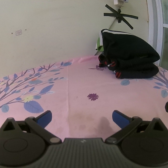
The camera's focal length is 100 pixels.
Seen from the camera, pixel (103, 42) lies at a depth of 0.351 m.
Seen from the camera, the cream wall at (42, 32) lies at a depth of 0.367 m.
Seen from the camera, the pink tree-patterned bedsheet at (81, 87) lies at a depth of 0.260 m.
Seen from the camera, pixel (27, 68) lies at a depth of 0.430 m.
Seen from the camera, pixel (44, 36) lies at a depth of 0.381 m.
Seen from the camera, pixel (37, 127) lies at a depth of 0.070 m.
